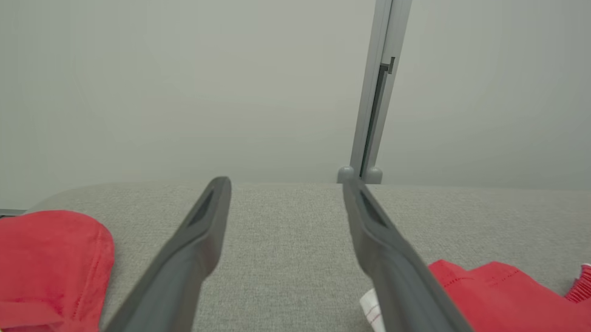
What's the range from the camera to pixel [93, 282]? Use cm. 23.1 cm
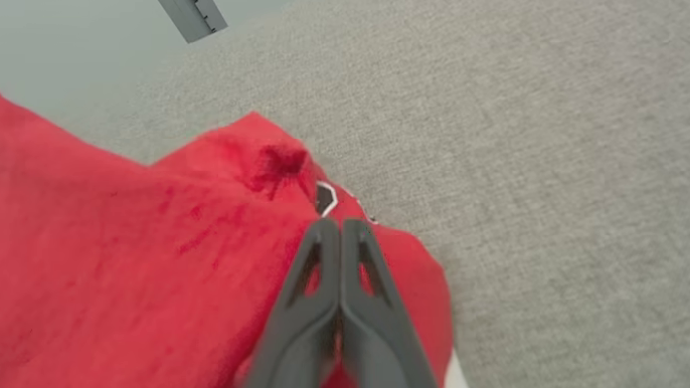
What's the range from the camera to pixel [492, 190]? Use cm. 15.7 cm
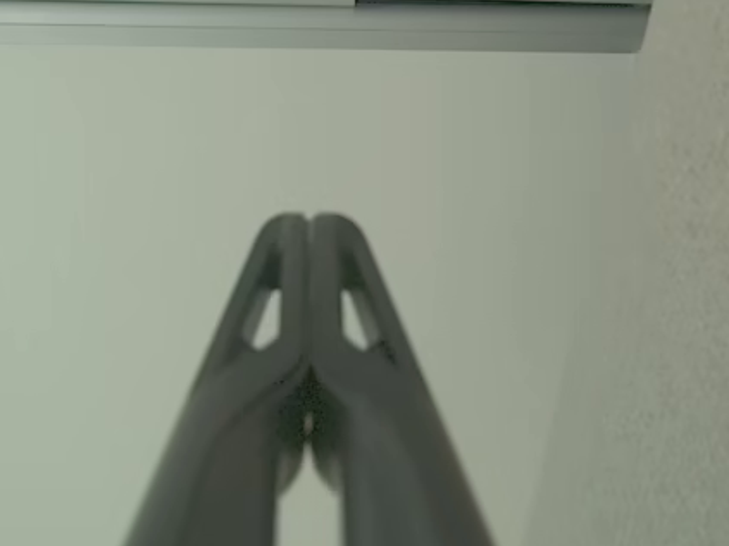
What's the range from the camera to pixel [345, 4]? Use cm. 69.9 cm
